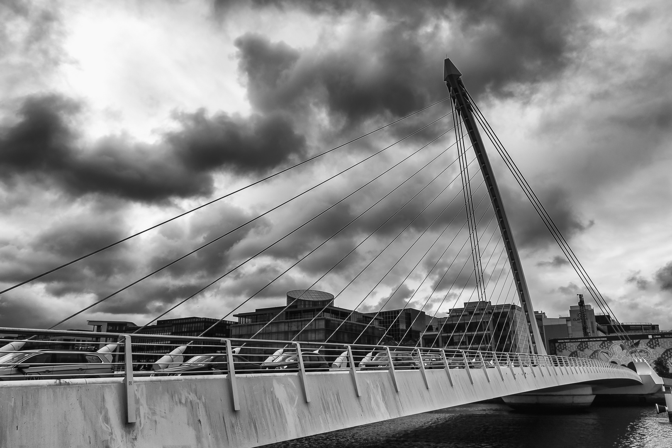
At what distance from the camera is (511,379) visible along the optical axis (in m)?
23.4

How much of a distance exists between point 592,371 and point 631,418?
6.39m

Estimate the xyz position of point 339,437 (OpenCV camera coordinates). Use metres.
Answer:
(0.27, 14.82, 33.03)

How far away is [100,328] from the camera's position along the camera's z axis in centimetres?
5612

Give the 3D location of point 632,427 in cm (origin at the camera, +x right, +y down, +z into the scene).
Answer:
(2541, 1739, 4081)

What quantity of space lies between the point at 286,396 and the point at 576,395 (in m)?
53.3

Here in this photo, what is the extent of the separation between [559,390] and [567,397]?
4.43ft

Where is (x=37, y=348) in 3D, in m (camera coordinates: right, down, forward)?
(-8.36, 3.48, 13.36)

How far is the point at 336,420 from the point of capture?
39.5 ft

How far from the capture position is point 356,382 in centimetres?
1299

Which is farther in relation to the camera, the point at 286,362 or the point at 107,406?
the point at 286,362

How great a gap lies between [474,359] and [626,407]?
4886 cm

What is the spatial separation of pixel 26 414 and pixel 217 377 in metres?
3.52

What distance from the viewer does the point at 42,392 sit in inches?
273

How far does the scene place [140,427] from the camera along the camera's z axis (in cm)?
783

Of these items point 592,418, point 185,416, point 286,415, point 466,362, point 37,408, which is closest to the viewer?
point 37,408

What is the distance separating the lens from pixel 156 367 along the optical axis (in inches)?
472

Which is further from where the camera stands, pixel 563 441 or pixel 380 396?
pixel 563 441

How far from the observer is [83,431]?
714cm

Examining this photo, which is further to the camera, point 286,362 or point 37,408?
point 286,362

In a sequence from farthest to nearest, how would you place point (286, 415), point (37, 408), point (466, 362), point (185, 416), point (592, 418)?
point (592, 418)
point (466, 362)
point (286, 415)
point (185, 416)
point (37, 408)

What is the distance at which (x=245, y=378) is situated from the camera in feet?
33.1

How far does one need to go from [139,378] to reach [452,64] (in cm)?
3882
